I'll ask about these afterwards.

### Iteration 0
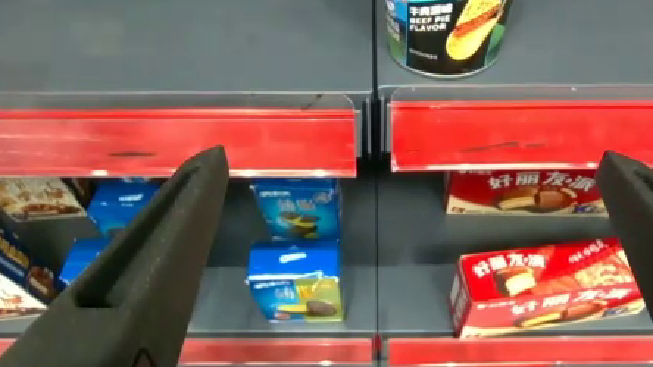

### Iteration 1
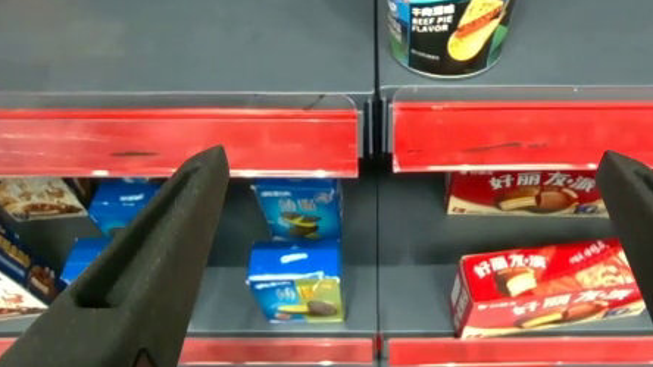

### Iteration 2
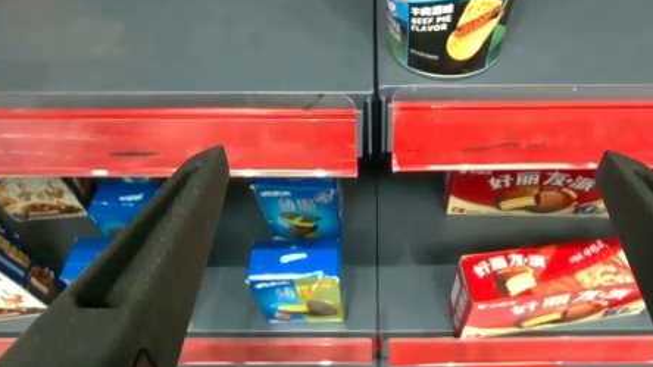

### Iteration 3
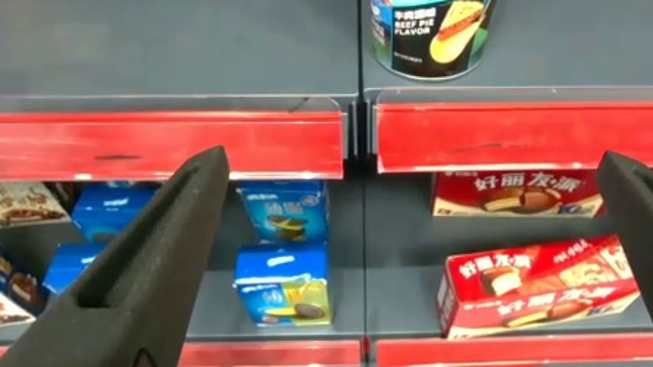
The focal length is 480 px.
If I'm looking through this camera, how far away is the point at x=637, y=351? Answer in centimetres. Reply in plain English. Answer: From the viewpoint of this photo, the point at x=637, y=351 is 51.5 cm away.
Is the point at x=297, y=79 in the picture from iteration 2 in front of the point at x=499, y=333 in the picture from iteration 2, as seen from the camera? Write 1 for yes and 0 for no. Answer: 1
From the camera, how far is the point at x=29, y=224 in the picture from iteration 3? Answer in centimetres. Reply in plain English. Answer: The point at x=29, y=224 in the picture from iteration 3 sits 60.6 cm from the camera.
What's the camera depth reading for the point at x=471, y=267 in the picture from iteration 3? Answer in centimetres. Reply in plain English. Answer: The camera is separated from the point at x=471, y=267 in the picture from iteration 3 by 48.2 cm.
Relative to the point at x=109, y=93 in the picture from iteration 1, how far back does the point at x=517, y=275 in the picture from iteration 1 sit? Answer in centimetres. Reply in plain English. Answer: Subtracting the depth of the point at x=109, y=93 in the picture from iteration 1 from that of the point at x=517, y=275 in the picture from iteration 1 gives 18.8 cm.
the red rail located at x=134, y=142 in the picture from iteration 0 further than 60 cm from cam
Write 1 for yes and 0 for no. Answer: 0
